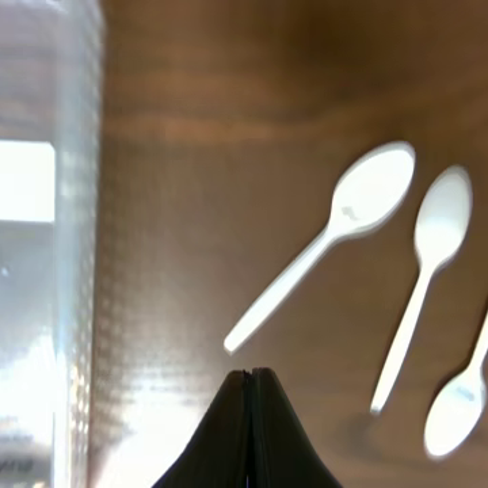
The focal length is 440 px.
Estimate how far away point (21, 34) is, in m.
0.252
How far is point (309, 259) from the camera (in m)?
0.289
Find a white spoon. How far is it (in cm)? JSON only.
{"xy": [446, 205], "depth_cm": 29.4}
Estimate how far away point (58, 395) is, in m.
0.280
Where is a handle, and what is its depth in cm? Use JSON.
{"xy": [397, 351], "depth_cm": 30.3}
